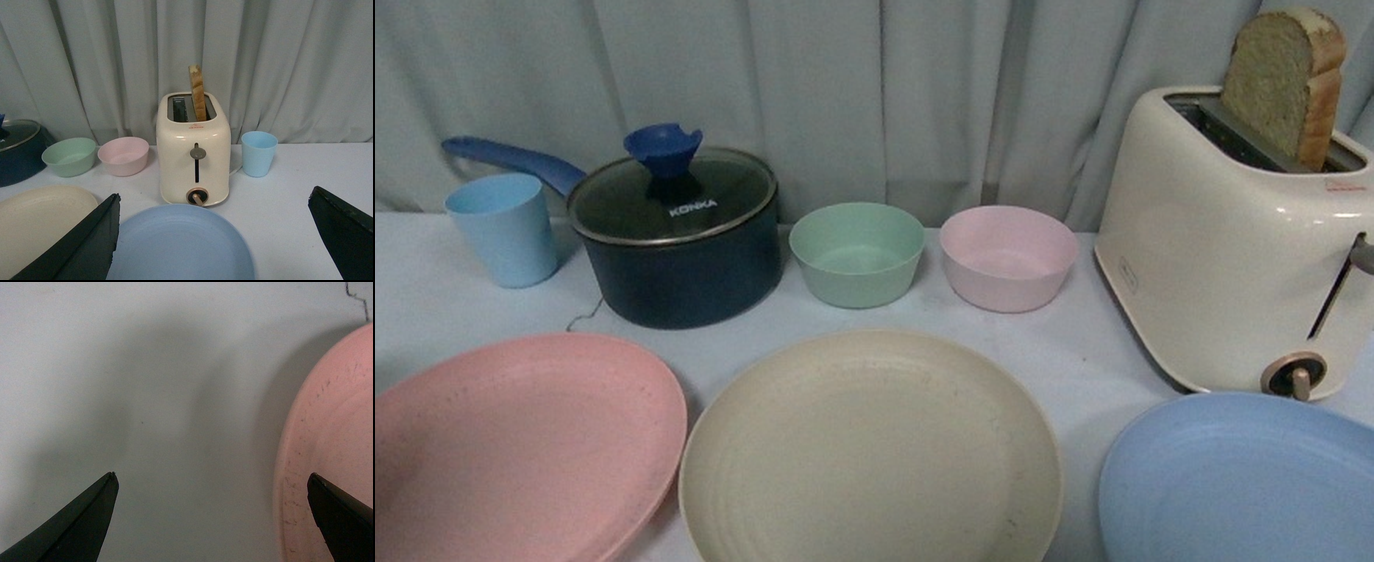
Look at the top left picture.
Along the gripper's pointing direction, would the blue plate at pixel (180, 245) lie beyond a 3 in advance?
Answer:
Yep
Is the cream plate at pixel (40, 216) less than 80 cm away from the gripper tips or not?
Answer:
Yep
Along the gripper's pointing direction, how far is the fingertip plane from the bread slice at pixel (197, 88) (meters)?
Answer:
I'd say 0.327 m.
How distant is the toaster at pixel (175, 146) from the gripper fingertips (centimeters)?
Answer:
I estimate 26.7 cm.
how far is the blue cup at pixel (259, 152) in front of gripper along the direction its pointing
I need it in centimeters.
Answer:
Around 32.3 cm to go.
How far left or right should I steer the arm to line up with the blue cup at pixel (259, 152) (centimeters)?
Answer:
Close to 13.9 cm to the right.
